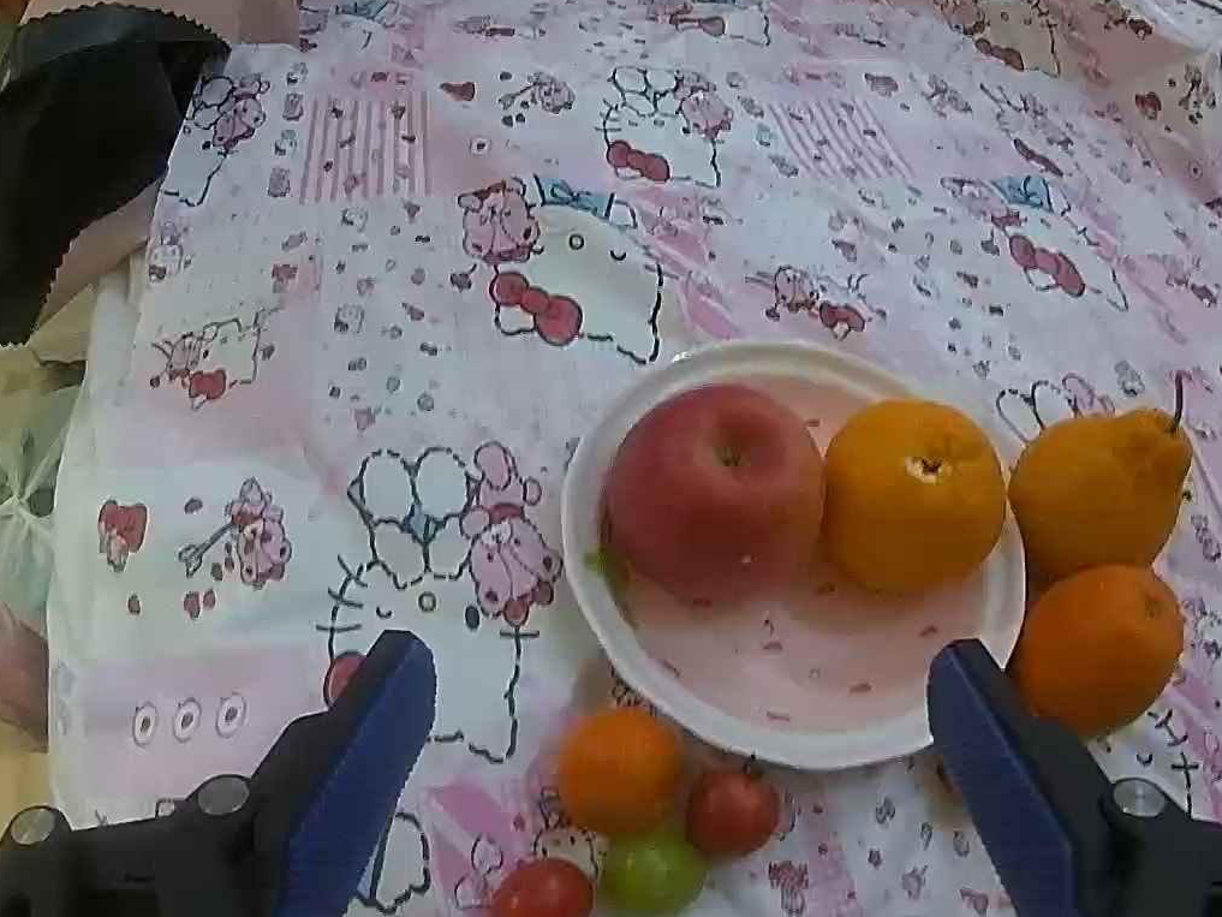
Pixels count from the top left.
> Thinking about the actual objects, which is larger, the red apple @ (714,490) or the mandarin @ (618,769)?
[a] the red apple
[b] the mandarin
a
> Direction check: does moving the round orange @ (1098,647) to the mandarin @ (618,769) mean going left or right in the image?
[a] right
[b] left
b
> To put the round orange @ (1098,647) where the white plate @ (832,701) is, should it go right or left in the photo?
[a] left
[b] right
a
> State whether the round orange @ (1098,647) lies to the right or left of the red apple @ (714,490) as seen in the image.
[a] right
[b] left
a
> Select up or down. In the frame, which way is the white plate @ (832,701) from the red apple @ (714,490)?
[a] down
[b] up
a
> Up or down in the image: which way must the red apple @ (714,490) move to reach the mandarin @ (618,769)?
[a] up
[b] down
b
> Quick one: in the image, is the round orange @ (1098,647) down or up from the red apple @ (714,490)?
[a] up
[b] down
b
